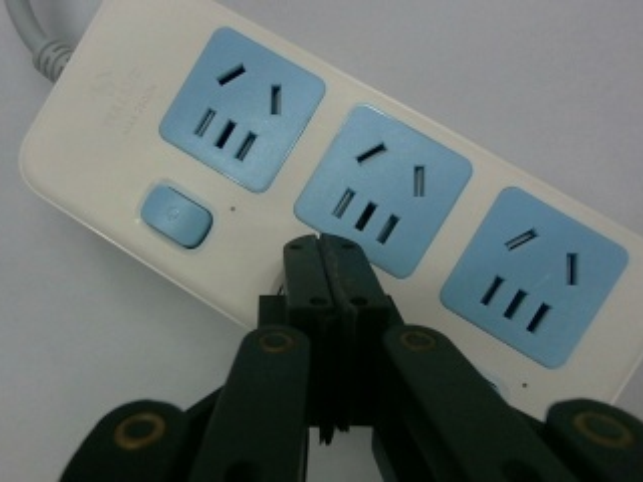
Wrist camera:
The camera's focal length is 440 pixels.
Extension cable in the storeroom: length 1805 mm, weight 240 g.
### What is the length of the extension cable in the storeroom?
1805 mm

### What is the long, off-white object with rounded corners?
A power strip

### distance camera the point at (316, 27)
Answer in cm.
Roughly 14.4 cm

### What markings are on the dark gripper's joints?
Brownish-gold rings

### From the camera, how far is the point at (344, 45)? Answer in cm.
Roughly 14.4 cm

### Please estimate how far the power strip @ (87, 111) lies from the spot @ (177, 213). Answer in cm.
Roughly 3.9 cm

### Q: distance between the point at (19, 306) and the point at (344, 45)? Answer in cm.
Roughly 14.1 cm

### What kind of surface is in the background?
A plain, light grey surface

